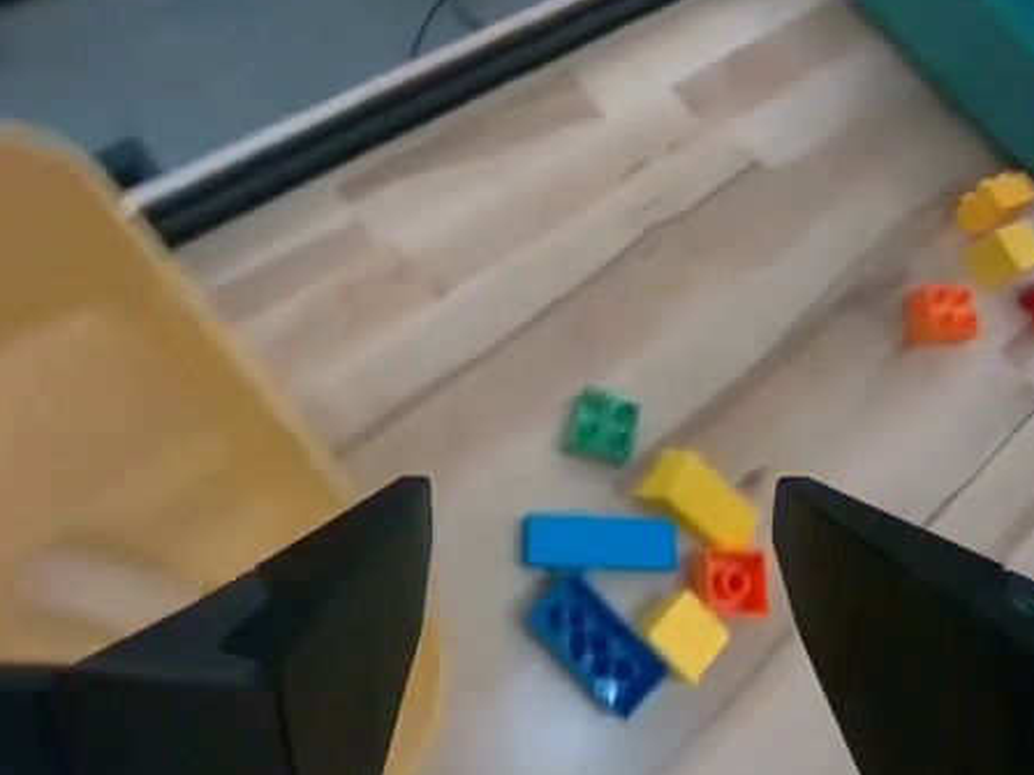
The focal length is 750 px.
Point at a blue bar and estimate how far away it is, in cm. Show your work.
Location: (600, 540)
Edges: (521, 540), (678, 545)
Size in pixels = √((678 - 521)² + (545 - 540)²) = 157 px
True size ≈ 7.9 cm
Distance from the camera = focal length · true size / size in pixels = 750 · 7.9 / 157 = 37.7 cm
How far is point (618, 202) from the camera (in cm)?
45.3
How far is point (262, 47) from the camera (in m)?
1.435
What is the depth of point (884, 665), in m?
0.078
